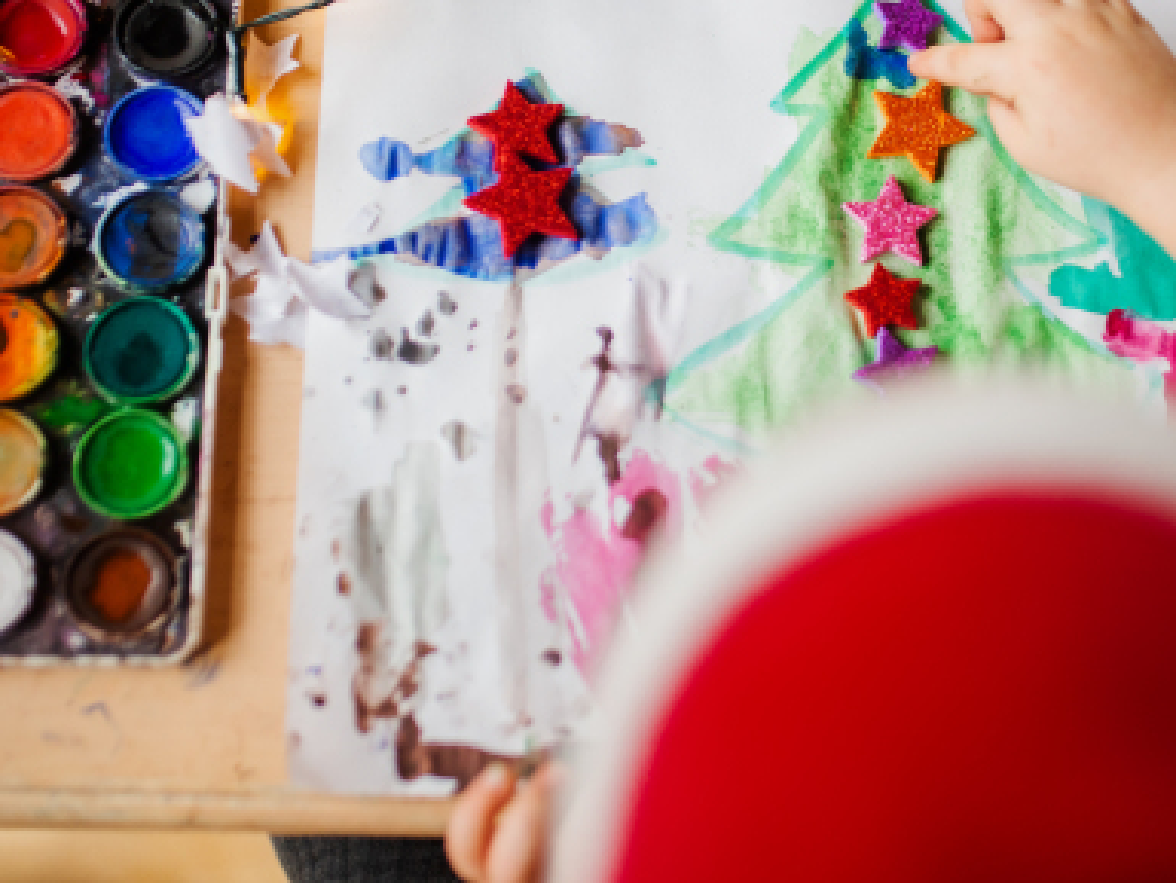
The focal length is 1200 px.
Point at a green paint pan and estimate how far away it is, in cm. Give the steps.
Location: (132, 465)
Opposite edges: (77, 490), (181, 441)
Span in pixels = √((181 − 77)² + (490 − 441)²) = 115 px
True span ≈ 3.3 cm
Distance from the camera = focal length × true span ÷ span in pixels = 1200 × 3.3 ÷ 115 = 34.4 cm
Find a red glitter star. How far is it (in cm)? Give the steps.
Location: (523, 203)
Opposite edges: (468, 197), (569, 218)
Span in pixels = √((569 − 468)² + (218 − 197)²) = 103 px
True span ≈ 3.2 cm
Distance from the camera = focal length × true span ÷ span in pixels = 1200 × 3.2 ÷ 103 = 37.3 cm
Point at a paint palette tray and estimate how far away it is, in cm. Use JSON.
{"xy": [71, 325], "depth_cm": 34.7}
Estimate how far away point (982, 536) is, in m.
0.19
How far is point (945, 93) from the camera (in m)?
0.39
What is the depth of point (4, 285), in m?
0.35
